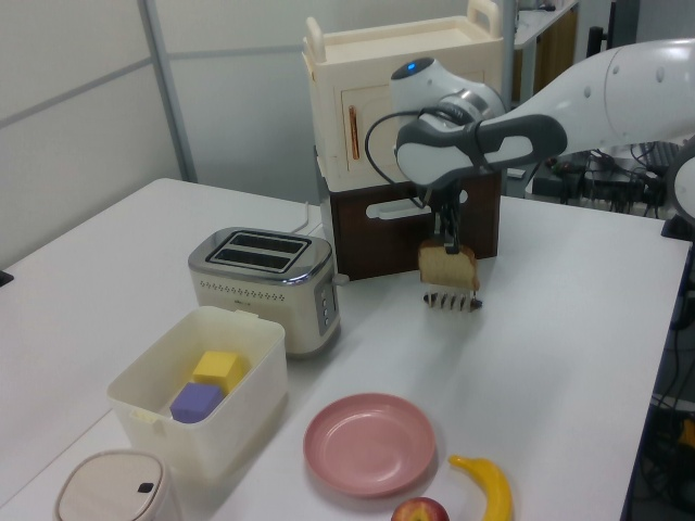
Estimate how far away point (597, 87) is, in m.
0.729
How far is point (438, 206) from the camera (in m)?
1.093
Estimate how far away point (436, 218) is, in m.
1.109
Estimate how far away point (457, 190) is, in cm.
108.7
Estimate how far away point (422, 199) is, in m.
1.103
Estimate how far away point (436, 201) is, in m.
1.087
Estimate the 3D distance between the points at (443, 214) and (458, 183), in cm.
5.6
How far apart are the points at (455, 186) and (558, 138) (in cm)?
31.9
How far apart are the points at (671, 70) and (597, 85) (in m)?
0.080
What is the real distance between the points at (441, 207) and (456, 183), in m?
0.046
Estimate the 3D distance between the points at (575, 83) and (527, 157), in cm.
10.1
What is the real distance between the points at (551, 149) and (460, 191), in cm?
32.3
